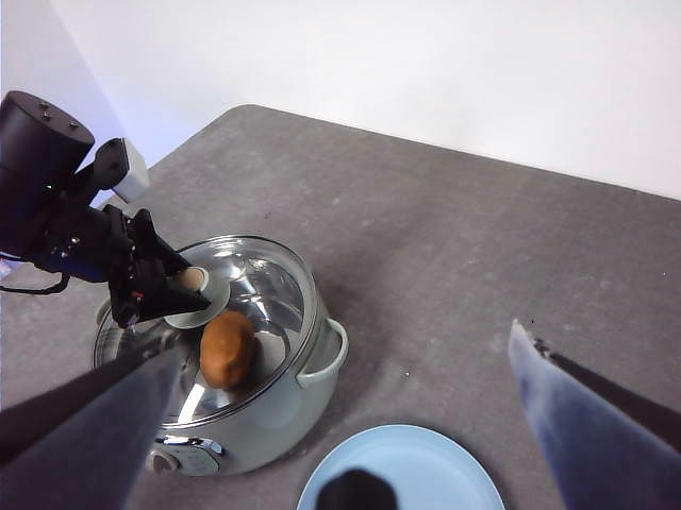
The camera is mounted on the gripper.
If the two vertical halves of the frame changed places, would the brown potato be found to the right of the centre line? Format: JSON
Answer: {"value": "yes"}
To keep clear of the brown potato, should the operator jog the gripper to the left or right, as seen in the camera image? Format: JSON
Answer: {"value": "right"}
